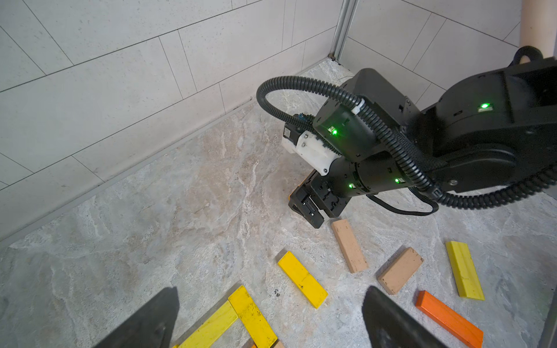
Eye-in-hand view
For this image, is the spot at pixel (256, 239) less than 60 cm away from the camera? yes
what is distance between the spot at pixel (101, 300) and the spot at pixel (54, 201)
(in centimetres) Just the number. 22.1
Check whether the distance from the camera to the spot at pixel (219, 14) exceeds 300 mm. yes
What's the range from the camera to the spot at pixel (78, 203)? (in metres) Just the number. 0.386
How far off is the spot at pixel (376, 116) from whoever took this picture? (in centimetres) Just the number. 14.9
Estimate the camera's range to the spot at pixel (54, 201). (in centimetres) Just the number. 38.0
